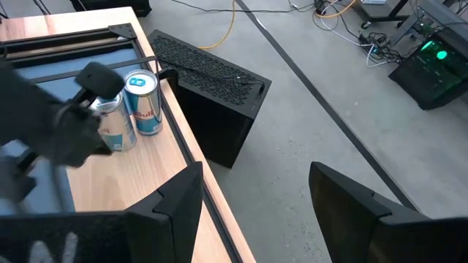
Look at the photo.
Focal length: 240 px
Teleop check — nudging the hand 20 cm forward, would it still be short of the can at pixel (142, 83)? Answer yes or no.

yes

Please say whether the can at pixel (142, 83) lies to the right of the robot's hand. Answer yes or no.

no

